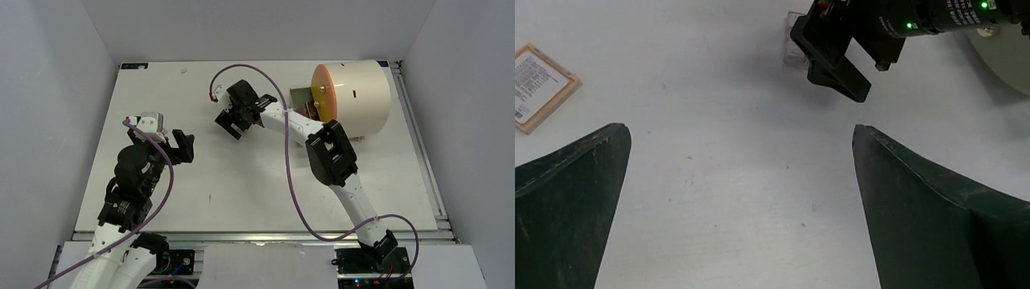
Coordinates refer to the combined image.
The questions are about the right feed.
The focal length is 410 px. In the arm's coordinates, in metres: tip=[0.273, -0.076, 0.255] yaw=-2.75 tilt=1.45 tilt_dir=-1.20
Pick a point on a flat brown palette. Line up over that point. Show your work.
Flat brown palette: pixel (526, 87)
Where the gripper would land: (702, 255)
Error right in the picture ≈ -0.178 m
Error up in the picture ≈ 0.141 m
Picture right, in the arm's axes = (cos(yaw), sin(yaw)) = (cos(-2.75), sin(-2.75)) = (-0.924, -0.382)
Picture up, in the arm's axes = (-sin(yaw), cos(yaw)) = (0.382, -0.924)
Move = error right × picture right + error up × picture up = -0.178 × (-0.924, -0.382) + 0.141 × (0.382, -0.924) = (0.218, -0.062) m
New position = tip + move = (0.273, -0.076) + (0.218, -0.062) = (0.491, -0.138) m
Distance to move = √(0.218² + (-0.062)²) = 0.227 m
Lined up before moving (within 0.02 m)? 0.227 ≥ 0.02, so no
